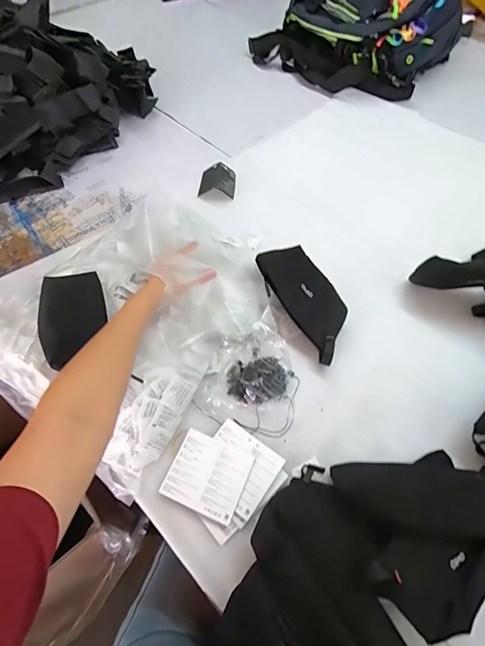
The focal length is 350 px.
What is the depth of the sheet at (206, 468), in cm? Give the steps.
Edges: (226, 421), (185, 506)
Physical span ~ 12.6 cm
Span in the image = sqrt((226 - 185)**2 + (506 - 421)**2) = 94 px
Distance from the camera = focal length * physical span / span in the image = 350 * 12.6 / 94 = 46.9 cm
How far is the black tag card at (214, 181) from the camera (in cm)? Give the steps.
Edges: (200, 181), (236, 181)
Physical span ~ 8.0 cm
Span in the image = 236 - 200 = 36 px
Distance from the camera = focal length * physical span / span in the image = 350 * 8.0 / 36 = 77.8 cm
